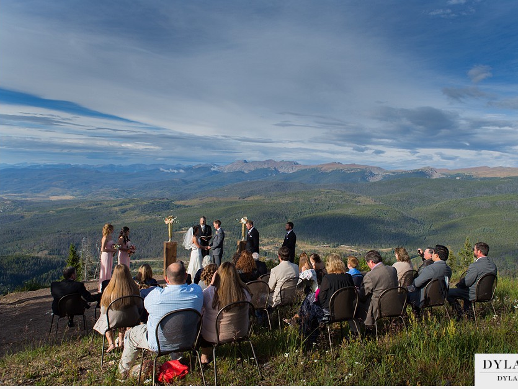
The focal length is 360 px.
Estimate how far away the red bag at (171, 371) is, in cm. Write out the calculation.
Edges: (158, 372), (188, 372)
Actual span ~ 34.0 cm
Span in pixels = 188 - 158 = 30 px
Depth = focal length * actual span / span in pixels = 360 * 34.0 / 30 = 408.0 cm
